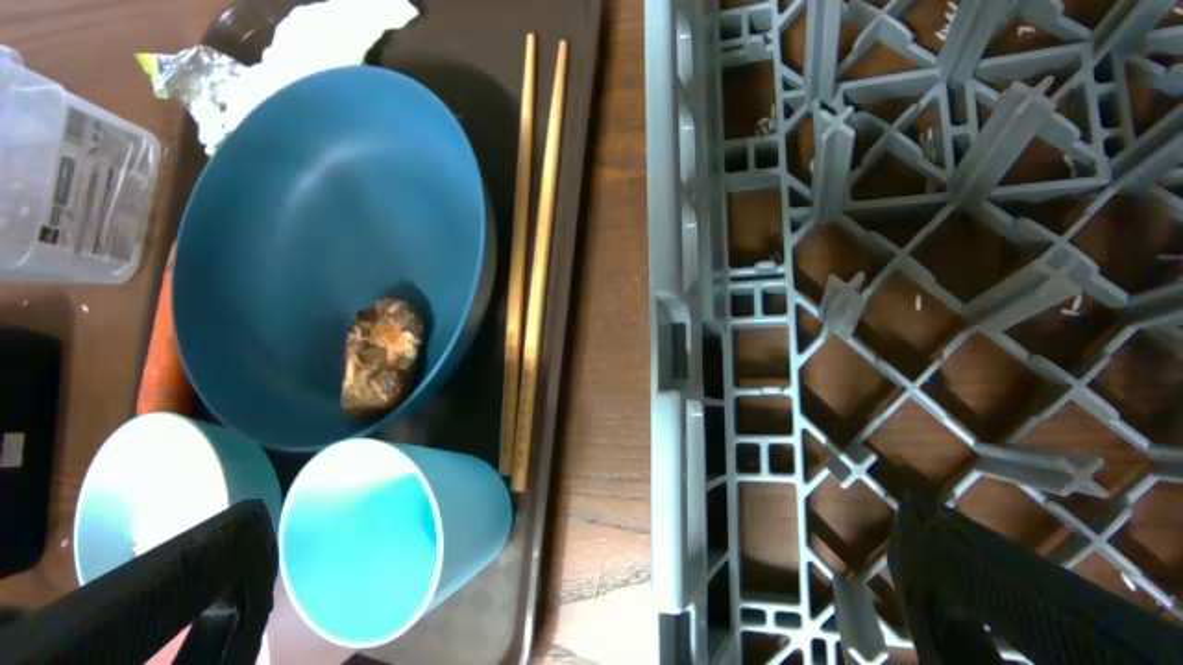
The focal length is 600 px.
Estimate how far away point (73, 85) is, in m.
0.486
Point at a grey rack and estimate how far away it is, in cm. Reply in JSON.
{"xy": [1098, 126], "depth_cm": 22.7}
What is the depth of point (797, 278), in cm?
27.1
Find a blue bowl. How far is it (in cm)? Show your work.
Location: (339, 218)
Edges: (173, 305), (486, 210)
Apparent size = √((486 - 173)² + (305 - 210)²) = 327 px
True size ≈ 18.8 cm
Depth = focal length × true size / apparent size = 600 × 18.8 / 327 = 34.5 cm
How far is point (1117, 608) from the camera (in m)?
0.060
